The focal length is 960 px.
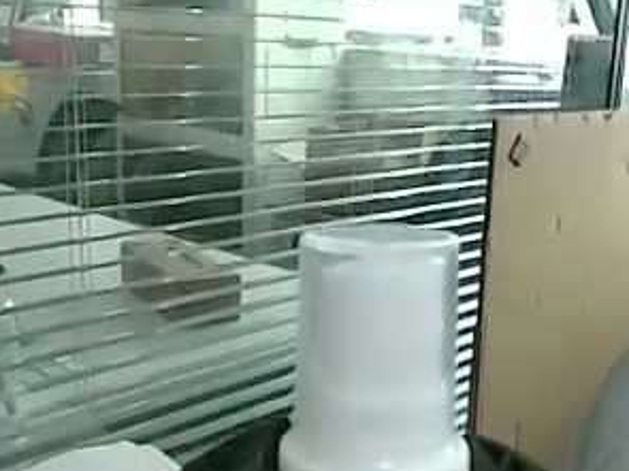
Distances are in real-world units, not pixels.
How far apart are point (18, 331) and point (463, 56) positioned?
1.809 feet

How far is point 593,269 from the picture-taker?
1.215m

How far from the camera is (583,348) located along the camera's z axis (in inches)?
48.63

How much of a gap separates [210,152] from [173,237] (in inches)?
3.13

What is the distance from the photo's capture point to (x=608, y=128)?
3.831 feet

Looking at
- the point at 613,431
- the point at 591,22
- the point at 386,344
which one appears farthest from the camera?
the point at 591,22

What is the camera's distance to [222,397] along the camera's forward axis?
90.9cm

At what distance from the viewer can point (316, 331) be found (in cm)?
12.0

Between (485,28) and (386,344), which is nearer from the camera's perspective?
(386,344)

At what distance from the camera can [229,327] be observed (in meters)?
0.898

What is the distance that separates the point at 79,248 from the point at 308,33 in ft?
0.940

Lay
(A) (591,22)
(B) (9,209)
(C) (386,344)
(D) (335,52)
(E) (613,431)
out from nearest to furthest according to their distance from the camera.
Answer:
(C) (386,344) < (E) (613,431) < (B) (9,209) < (D) (335,52) < (A) (591,22)

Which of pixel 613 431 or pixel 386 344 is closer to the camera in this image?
pixel 386 344

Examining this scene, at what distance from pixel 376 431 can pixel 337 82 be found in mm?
829

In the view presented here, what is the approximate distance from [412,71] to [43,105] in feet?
1.332

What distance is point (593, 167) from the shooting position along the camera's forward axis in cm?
116.3

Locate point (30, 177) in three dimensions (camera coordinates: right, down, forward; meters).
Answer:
(-0.207, -0.041, 0.739)

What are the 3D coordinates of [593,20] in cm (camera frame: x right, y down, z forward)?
(35.1, -27.1, 120.2)

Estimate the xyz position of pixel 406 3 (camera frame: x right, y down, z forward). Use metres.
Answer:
(0.092, -0.231, 0.971)

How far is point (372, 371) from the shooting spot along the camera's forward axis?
0.117 m

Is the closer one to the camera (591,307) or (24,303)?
(24,303)

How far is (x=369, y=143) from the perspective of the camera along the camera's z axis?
3.213 feet
